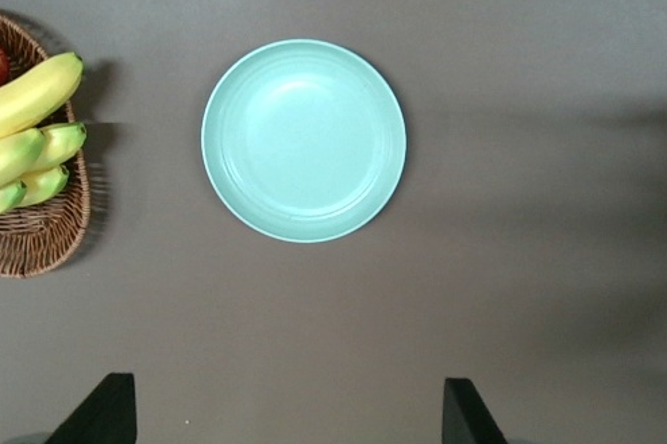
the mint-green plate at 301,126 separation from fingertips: 0.39 m
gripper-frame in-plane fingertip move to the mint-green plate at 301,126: 0.01 m to the left, then 0.11 m up
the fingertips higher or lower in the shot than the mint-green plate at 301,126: lower
